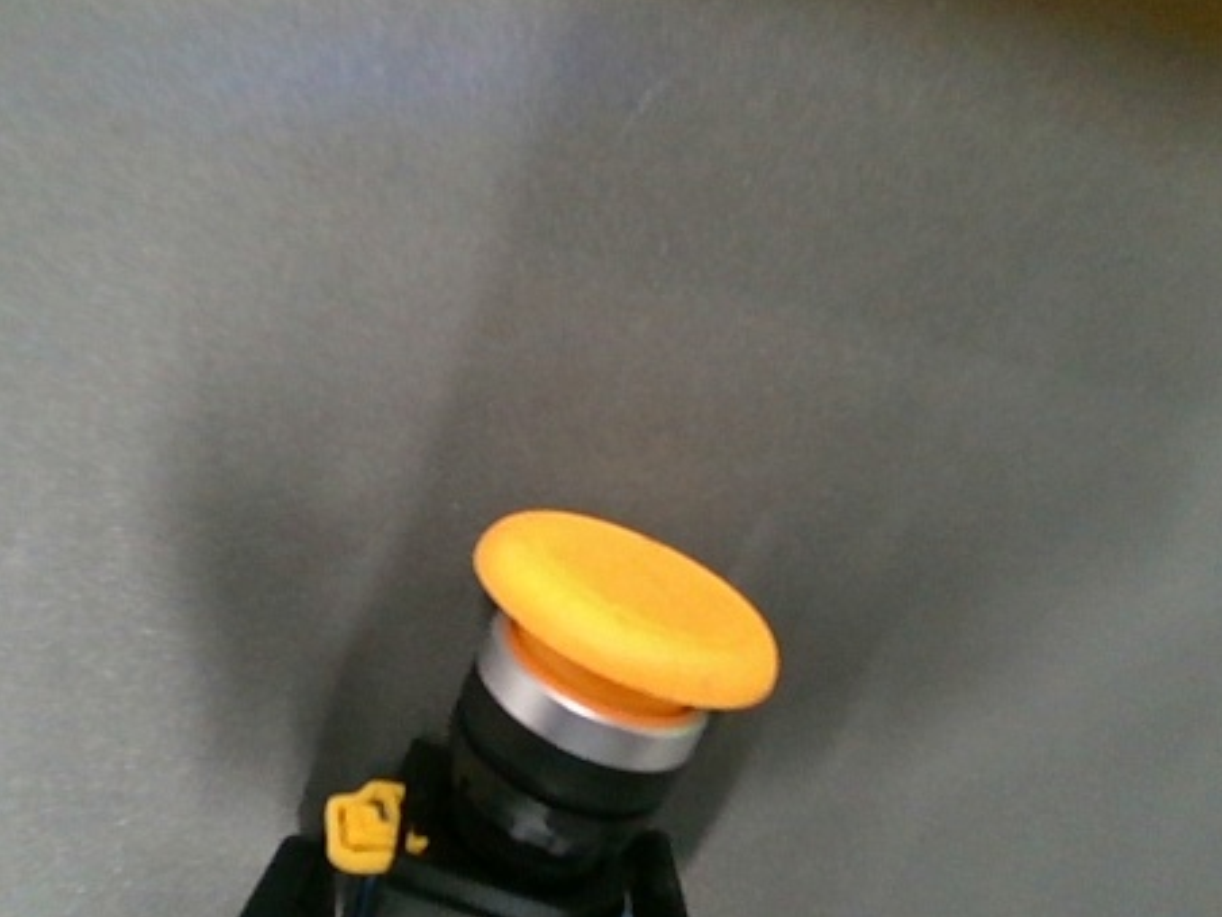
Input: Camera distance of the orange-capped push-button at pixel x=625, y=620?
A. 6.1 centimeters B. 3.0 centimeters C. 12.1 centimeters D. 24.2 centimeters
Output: C
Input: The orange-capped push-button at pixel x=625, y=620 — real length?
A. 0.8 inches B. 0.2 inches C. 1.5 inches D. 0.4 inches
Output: C
